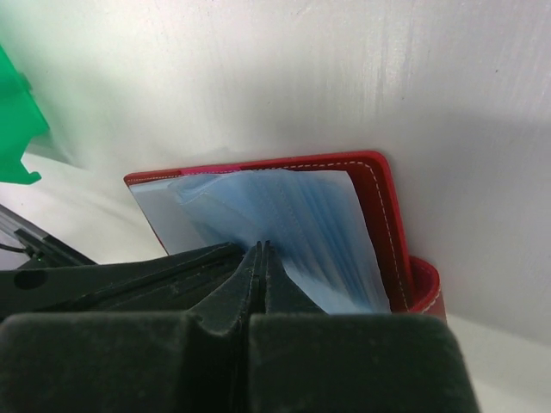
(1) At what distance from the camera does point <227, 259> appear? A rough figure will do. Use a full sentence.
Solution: Relative to the camera, point <227, 259> sits at a depth of 151 millimetres.
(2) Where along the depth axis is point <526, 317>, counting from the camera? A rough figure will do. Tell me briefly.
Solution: The image puts point <526, 317> at a depth of 103 millimetres.
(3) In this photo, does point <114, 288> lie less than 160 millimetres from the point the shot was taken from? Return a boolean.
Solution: true
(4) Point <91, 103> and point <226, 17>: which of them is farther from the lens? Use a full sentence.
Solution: Measured from the camera, the farther of point <91, 103> and point <226, 17> is point <91, 103>.
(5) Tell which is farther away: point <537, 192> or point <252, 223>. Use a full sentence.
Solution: In this photo, of point <537, 192> and point <252, 223>, the more distant one is point <252, 223>.
